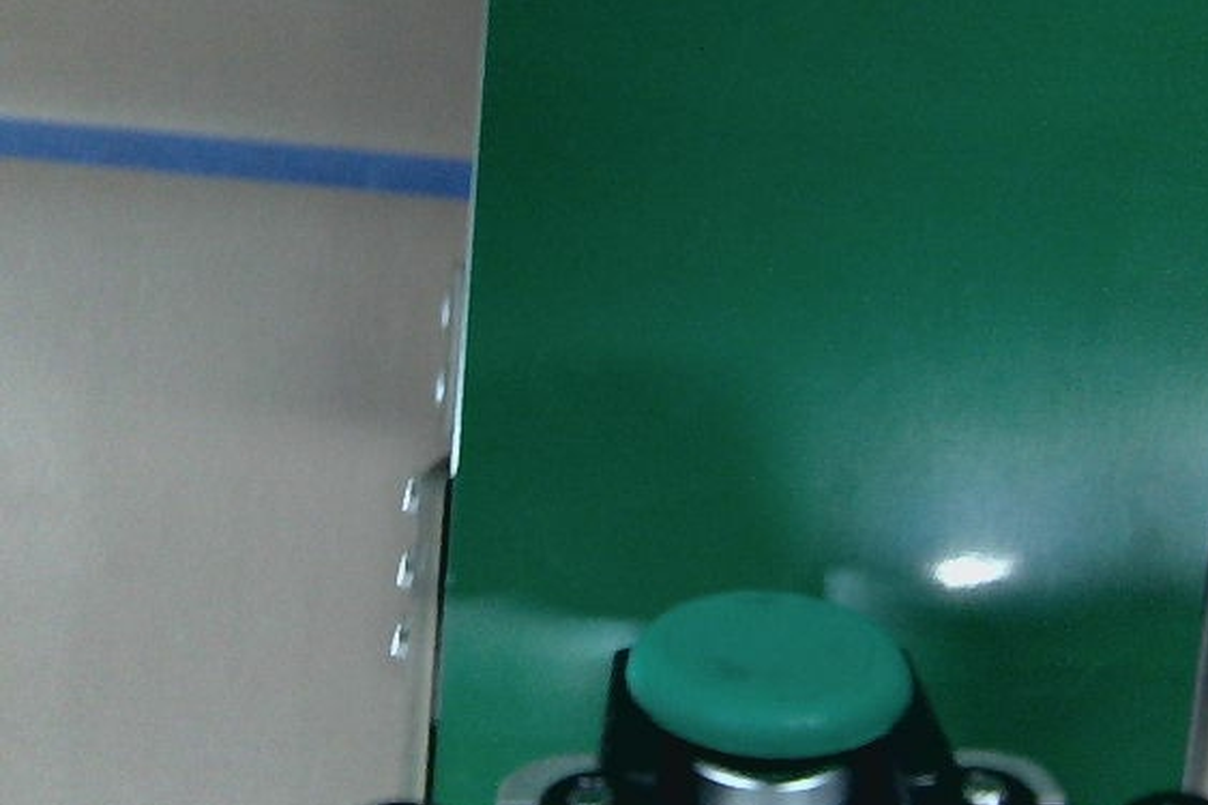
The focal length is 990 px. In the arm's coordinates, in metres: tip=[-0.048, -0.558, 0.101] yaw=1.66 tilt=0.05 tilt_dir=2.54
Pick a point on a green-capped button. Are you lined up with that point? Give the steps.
Green-capped button: at (771, 668)
Spot straight below the gripper: (769, 699)
Gap right in the image: about -0.001 m
Gap up in the image: about 0.011 m
Image right, in the arm's axes = (cos(yaw), sin(yaw)) = (cos(1.66), sin(1.66)) = (-0.089, 0.996)
Image up, in the arm's axes = (-sin(yaw), cos(yaw)) = (-0.996, -0.089)
Move = gap right * image right + gap up * image up = -0.001 * (-0.089, 0.996) + 0.011 * (-0.996, -0.089) = (-0.011, -0.002) m
Goal = tip + move = (-0.048, -0.558) + (-0.011, -0.002) = (-0.059, -0.560) m
Distance to move = sqrt((-0.011)^2 + (-0.002)^2) = 0.011 m
Lined up (within 0.02 m)? 0.011 < 0.02, so yes
